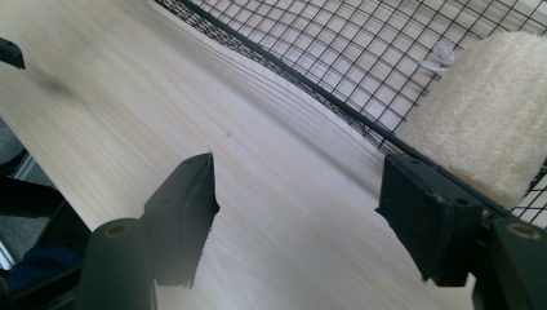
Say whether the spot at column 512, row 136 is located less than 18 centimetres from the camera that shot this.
yep
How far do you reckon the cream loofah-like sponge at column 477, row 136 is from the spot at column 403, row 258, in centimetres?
9.8 centimetres
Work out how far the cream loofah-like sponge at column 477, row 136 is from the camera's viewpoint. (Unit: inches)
5.0 inches
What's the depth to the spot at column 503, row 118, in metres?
0.128 metres
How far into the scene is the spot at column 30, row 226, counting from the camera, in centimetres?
115.2 centimetres
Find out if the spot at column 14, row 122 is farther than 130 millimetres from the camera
yep
